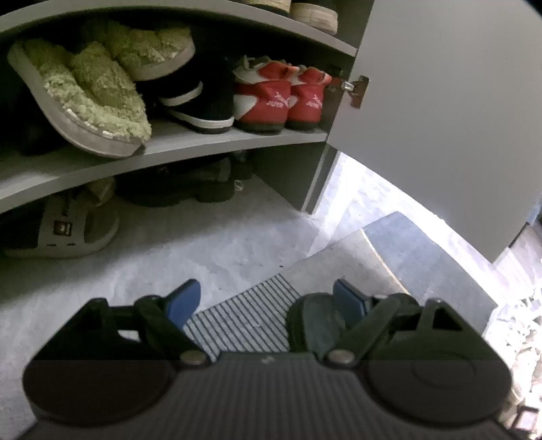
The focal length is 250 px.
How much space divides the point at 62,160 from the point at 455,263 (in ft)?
2.805

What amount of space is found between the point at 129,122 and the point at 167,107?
125 millimetres

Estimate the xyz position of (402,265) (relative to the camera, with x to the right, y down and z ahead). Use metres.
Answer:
(0.300, 0.095, 0.509)

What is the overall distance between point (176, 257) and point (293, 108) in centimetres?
31.6

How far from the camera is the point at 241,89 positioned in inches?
13.00

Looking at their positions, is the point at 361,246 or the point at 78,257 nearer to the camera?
the point at 78,257

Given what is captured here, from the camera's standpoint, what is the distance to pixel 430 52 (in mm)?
258

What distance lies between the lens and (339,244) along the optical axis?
20.37 inches

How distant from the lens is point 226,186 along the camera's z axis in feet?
1.721

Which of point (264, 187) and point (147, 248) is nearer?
point (147, 248)

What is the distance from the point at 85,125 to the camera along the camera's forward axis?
0.167 meters

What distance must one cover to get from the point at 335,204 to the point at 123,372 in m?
0.633

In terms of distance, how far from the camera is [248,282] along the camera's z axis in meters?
0.397

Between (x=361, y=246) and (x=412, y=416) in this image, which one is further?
(x=361, y=246)

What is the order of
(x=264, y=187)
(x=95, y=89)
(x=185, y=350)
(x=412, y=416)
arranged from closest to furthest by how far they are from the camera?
(x=412, y=416)
(x=185, y=350)
(x=95, y=89)
(x=264, y=187)

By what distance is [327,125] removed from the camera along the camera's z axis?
0.448 m

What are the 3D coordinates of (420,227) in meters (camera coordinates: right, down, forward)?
(0.451, 0.011, 0.658)

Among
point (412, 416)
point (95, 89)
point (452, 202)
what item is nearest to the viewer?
point (412, 416)

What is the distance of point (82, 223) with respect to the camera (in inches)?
12.99

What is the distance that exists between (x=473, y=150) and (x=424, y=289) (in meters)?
0.320

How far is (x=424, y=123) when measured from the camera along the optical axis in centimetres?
31.2

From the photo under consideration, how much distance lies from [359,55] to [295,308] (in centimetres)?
44.2

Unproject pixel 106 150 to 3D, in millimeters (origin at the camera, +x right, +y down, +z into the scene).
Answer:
(-157, -71, 196)
